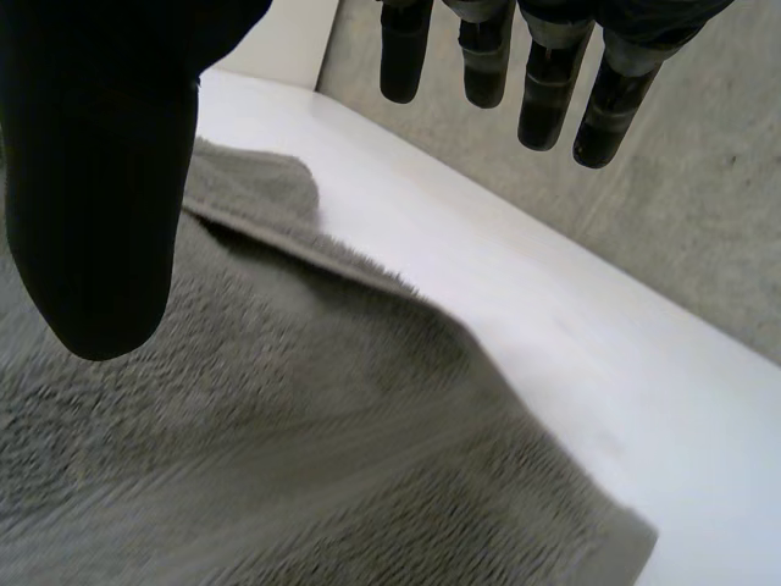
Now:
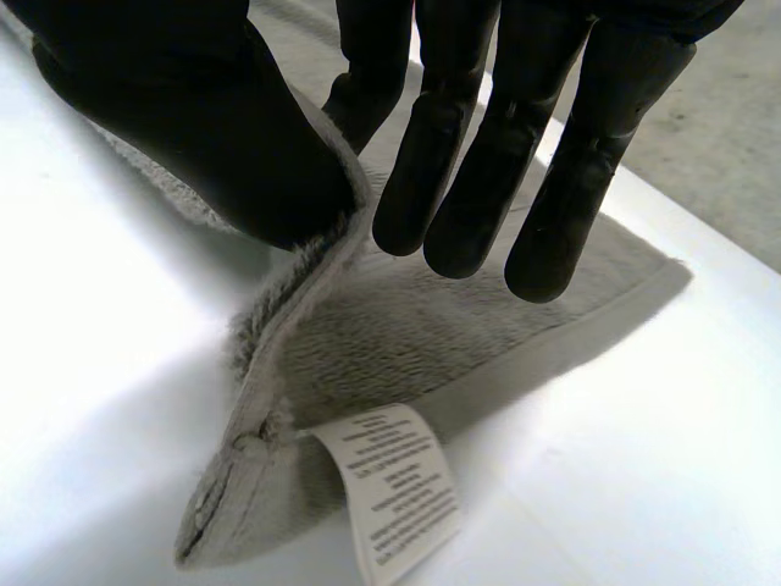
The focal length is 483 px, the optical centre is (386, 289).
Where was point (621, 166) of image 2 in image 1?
[729, 338]
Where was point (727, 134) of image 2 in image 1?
out of view
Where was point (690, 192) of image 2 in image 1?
out of view
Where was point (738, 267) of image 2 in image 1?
out of view
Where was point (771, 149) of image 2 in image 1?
out of view
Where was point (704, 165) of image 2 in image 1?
out of view
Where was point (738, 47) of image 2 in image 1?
out of view
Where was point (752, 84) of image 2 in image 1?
out of view
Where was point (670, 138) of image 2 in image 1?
out of view
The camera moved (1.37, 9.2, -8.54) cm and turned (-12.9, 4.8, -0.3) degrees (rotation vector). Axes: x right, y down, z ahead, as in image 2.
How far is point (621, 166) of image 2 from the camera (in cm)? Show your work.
In image 1: (729, 338)
Lens distortion: small
Without the rotation = (729, 338) rotated by (12.9, -4.8, 0.3) degrees = (672, 231)
Shift in y = 231 - 166 = 65 px
Pixels from centre = 231 - 289 = -58 px
Depth = (focal length · move down - pixels from centre · move ahead) / shift = (483 · 9.2 - (-58) · (-8.54)) / 65 = (4443.6 - 495.32) / 65 = 3948.28 / 65 = 60.7 cm
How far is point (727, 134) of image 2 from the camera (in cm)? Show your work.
In image 1: out of view, so can't triangulate
Estimated depth ≈ 52.9 cm
